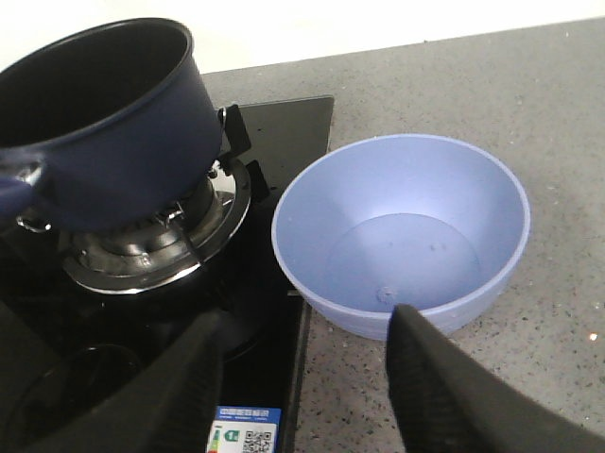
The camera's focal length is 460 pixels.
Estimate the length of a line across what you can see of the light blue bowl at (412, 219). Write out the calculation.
Physical span ≈ 14.2 cm
Opposite edges: (274, 248), (529, 223)
Span in pixels = sqrt((529 - 274)^2 + (248 - 223)^2) = 256 px
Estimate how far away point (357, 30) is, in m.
0.570
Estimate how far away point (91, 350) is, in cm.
34.3
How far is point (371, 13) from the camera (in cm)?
55.5
